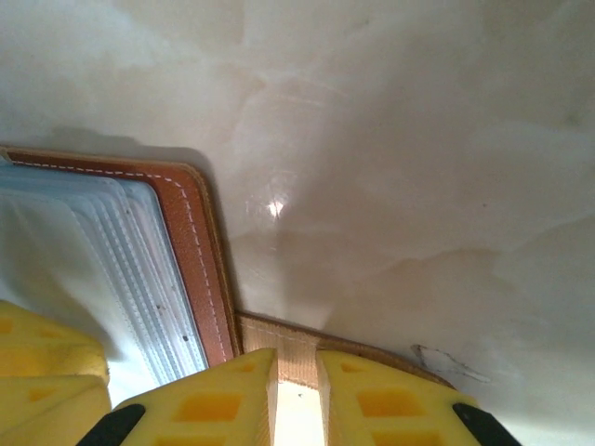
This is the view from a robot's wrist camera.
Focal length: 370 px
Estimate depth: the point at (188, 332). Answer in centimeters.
Around 9.6 cm.
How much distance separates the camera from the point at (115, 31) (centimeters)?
Maybe 6.6 cm.
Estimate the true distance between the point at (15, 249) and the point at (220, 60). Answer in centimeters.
Around 7.7 cm.
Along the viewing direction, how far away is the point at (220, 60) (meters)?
I'd say 0.062 m.
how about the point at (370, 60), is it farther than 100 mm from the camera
No.
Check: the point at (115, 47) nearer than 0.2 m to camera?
Yes.
